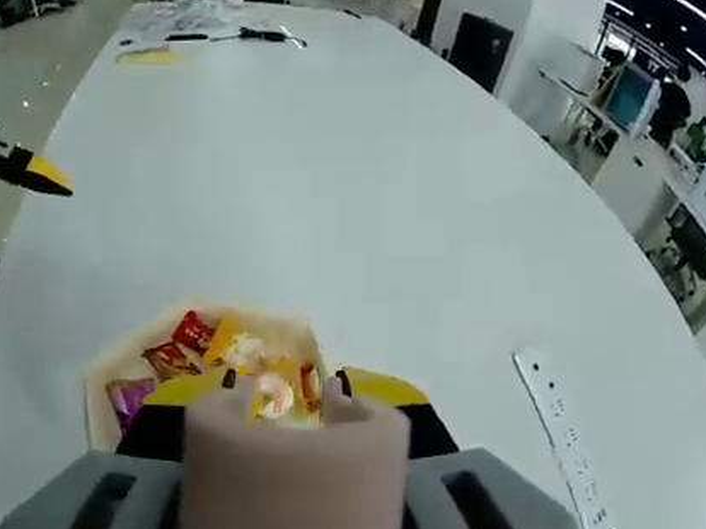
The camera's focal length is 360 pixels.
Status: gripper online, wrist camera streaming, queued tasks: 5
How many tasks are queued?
5 tasks
Depth to the hexagonal tray at (109,366), please. (Unit: cm)
24.2
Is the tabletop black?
No, the tabletop is white.
What's the distance to the surface at (520,328) from the camera position? (Unit: cm)
42.9
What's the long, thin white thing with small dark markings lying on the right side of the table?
It's a flat white strip with holes at one end and dark markings along it.
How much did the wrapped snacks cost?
Can't tell from the photo.
